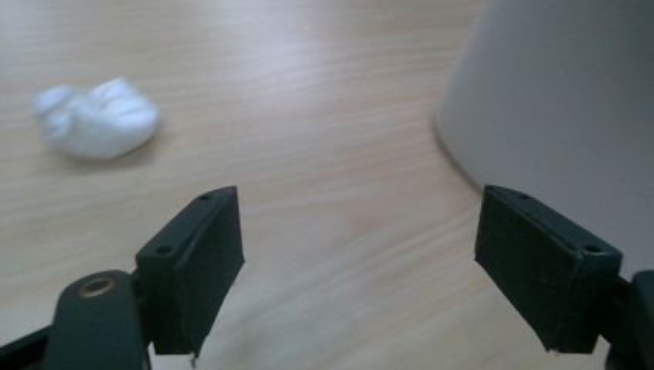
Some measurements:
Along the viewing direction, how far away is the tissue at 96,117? Approximately 15 centimetres
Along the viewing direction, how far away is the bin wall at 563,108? Approximately 14 centimetres
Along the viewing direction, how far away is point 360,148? Approximately 20 centimetres
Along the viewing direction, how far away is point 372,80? Approximately 24 centimetres
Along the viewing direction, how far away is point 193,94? Approximately 21 centimetres
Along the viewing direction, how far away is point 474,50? Approximately 17 centimetres
